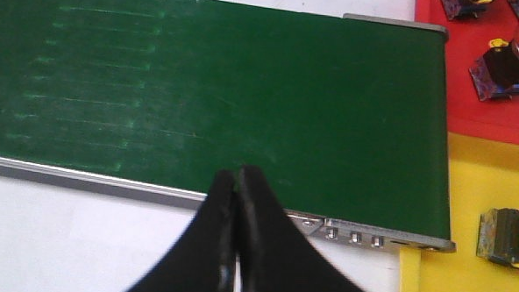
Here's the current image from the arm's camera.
1. Tell me how to nudge the arm so it's aiming right at the button seen at x=500, y=237. In cm, please. Number only. Positive means left and up.
[-17.7, -13.2]
2. Measure how far the yellow tray seen at x=466, y=217 is from the gripper's fingertips. In cm, please. Number only.
28.4
3. With 30 cm more along my pointing direction, would I still be short of the button seen at x=500, y=237? Reply YES or NO.
NO
